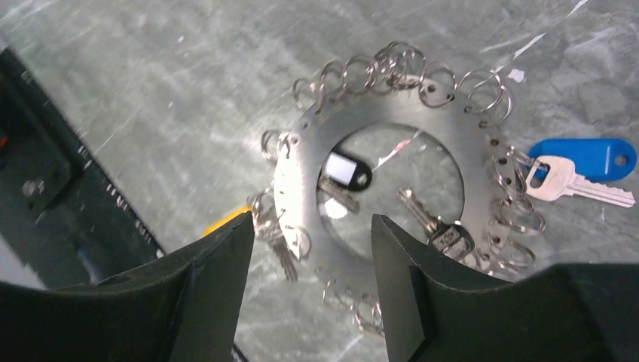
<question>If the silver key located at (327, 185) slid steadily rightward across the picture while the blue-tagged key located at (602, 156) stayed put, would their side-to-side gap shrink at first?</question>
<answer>Yes.</answer>
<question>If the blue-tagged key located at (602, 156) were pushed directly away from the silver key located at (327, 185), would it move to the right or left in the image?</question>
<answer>Right.</answer>
